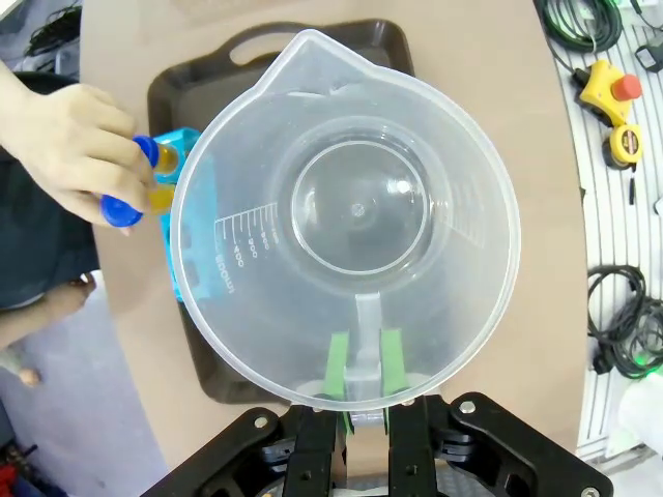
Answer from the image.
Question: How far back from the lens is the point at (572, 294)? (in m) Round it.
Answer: From the lens, the point at (572, 294) is about 0.38 m away.

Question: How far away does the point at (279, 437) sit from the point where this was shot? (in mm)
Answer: The depth of the point at (279, 437) is 102 mm.

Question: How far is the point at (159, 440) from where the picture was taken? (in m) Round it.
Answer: The distance between the lens and the point at (159, 440) is 0.46 m.

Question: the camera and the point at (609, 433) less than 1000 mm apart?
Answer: Yes

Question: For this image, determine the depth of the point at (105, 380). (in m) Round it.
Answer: Seen from the camera, the point at (105, 380) lies at a depth of 1.54 m.

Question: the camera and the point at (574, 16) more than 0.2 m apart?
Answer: Yes

